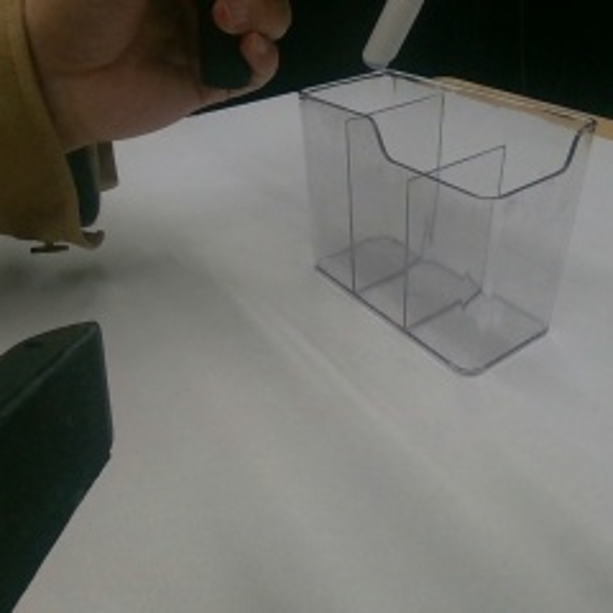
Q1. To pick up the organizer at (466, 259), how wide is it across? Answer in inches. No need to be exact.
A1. approximately 5 in

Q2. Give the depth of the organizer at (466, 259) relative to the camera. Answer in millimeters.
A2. approximately 217 mm

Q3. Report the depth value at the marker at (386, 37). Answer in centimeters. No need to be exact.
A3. approximately 22 cm

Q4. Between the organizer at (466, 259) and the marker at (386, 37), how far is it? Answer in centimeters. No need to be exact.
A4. approximately 9 cm

